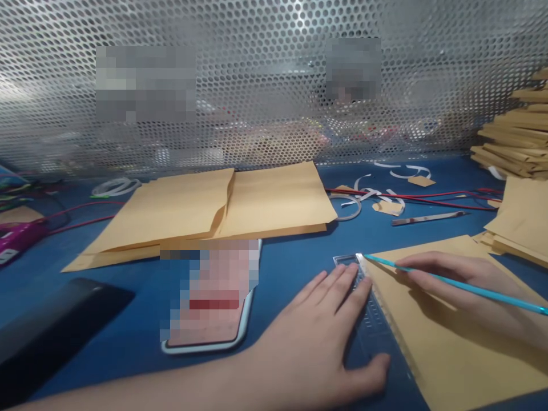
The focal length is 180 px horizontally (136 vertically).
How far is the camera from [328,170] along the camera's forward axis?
455mm

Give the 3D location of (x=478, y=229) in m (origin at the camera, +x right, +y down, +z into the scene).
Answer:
(0.309, 0.050, 0.218)

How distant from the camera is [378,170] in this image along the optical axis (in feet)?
1.348

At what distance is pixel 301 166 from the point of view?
459 mm

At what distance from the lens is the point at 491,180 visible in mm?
284

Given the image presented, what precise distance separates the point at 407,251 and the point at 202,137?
26.67 inches

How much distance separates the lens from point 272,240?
1.019 feet

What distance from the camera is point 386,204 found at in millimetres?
313

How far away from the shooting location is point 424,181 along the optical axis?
33.5 cm

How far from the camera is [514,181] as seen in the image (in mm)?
236

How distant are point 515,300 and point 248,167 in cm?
54.7

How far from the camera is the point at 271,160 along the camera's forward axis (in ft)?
1.694

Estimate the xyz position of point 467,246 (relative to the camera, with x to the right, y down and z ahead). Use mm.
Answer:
(274, 79, 208)

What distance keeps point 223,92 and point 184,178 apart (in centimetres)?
36.6

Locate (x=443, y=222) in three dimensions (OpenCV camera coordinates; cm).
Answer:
(27.3, 3.7, 24.6)
